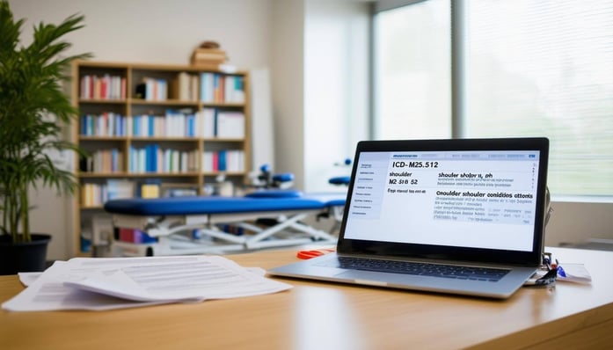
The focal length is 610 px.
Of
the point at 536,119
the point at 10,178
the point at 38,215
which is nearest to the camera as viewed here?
the point at 10,178

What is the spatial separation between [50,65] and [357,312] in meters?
3.37

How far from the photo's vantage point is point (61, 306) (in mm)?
759

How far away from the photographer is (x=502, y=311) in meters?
0.76

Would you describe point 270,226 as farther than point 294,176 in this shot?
No

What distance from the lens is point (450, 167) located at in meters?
1.13

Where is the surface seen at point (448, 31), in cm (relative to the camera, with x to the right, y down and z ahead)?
(116, -118, 499)

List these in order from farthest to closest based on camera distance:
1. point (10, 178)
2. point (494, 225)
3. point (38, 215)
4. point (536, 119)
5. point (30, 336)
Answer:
point (38, 215), point (536, 119), point (10, 178), point (494, 225), point (30, 336)

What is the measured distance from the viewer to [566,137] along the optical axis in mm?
4043

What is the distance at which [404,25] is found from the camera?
5547mm

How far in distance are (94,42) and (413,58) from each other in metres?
2.91

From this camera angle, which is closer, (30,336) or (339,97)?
(30,336)

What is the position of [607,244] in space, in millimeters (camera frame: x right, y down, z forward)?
(1744, 400, 3520)

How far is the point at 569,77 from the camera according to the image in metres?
4.01

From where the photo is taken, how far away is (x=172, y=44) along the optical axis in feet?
19.4

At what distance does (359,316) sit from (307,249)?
60 cm

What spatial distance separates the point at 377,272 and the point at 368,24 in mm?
5260

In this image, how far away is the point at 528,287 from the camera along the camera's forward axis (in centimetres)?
92

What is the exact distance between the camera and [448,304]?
80 centimetres

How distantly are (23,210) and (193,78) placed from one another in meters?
2.45

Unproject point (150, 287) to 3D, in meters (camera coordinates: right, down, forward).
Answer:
(-0.22, 0.16, 0.86)

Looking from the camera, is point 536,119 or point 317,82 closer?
point 536,119

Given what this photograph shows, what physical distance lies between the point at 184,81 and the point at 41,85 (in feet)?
7.07
